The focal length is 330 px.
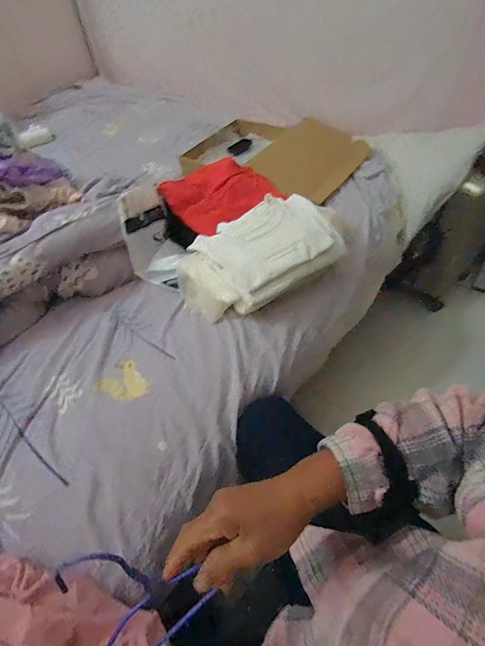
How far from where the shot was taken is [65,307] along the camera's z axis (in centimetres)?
83.4

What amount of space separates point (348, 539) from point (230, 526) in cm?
23.3

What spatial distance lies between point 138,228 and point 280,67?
1.59m

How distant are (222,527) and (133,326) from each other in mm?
574

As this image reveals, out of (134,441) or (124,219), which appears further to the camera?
(124,219)

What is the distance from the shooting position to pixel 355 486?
299 millimetres

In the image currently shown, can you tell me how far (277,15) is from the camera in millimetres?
1626

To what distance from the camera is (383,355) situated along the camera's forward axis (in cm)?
140.0

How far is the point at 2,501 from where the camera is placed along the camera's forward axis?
53.3 centimetres

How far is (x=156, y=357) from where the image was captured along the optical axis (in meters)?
0.71

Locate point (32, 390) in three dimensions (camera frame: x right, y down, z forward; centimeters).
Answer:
(-43.3, 13.9, 67.3)

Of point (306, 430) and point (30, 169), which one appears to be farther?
point (30, 169)

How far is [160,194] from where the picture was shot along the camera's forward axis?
0.94m

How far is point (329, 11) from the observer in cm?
147.8

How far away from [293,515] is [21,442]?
0.56 m

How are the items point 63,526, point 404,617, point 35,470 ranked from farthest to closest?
1. point 35,470
2. point 63,526
3. point 404,617

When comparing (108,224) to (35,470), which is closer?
(35,470)

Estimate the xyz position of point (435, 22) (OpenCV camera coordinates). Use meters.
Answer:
(0.773, -1.206, 1.306)

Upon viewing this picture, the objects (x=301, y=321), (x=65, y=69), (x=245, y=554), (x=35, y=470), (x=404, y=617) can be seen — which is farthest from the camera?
(x=65, y=69)

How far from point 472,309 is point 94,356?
136.9 centimetres

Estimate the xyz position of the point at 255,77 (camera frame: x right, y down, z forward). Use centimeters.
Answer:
(7.8, -143.8, 190.8)

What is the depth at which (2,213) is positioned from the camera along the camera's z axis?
776 mm

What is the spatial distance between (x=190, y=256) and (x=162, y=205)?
0.21 meters
